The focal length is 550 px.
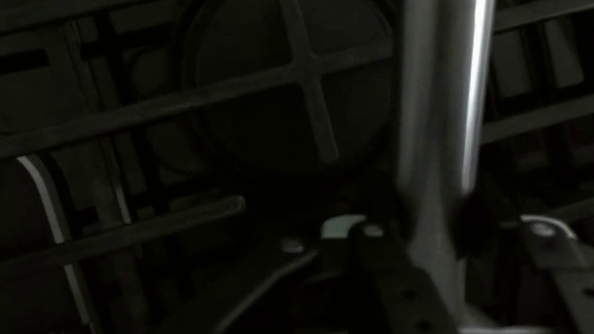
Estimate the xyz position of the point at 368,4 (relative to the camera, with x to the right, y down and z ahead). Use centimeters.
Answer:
(3.9, -8.8, 29.6)

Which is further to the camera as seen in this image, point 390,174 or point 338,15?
point 338,15

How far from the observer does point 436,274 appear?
0.162 metres

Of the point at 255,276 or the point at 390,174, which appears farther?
the point at 390,174

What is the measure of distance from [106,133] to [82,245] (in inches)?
1.95

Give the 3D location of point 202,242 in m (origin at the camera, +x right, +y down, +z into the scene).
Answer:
(-0.051, 0.040, 0.304)

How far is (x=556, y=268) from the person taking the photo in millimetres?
106

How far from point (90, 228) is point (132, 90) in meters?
0.077

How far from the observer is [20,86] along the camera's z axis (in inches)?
11.65

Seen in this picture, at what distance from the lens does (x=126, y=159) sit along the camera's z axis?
0.300 metres

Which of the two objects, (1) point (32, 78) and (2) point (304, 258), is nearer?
(2) point (304, 258)

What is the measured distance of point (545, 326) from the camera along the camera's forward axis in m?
0.104

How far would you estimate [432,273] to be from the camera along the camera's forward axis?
0.162 metres

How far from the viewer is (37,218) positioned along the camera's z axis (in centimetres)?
28.8

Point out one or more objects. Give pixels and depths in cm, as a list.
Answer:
- stove grate (141, 113): 24.4 cm
- handle (447, 55): 14.0 cm

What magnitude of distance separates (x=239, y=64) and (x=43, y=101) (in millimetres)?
105

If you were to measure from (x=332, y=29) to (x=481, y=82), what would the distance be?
150 millimetres

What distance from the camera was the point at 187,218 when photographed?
9.88 inches
